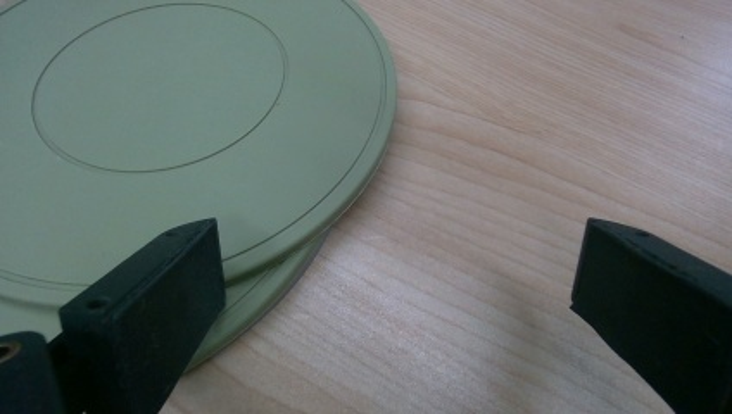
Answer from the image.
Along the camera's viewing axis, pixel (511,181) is 13 centimeters out.
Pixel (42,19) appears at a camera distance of 14 centimeters.
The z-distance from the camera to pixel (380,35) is 15 centimeters.
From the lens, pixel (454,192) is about 13 centimeters away.
